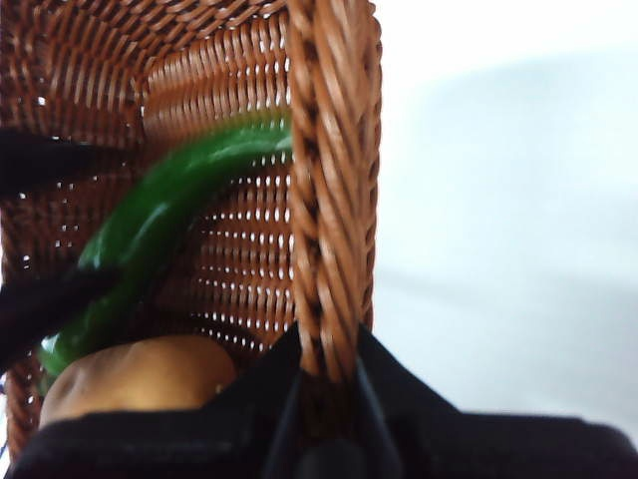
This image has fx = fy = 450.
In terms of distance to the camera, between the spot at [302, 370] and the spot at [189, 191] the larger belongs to the spot at [189, 191].
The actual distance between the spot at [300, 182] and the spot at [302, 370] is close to 44mm.
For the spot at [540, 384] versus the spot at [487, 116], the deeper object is the spot at [487, 116].
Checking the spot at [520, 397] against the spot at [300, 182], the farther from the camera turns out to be the spot at [520, 397].
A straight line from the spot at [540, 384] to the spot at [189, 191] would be 208mm long.
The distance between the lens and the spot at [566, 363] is 241mm.
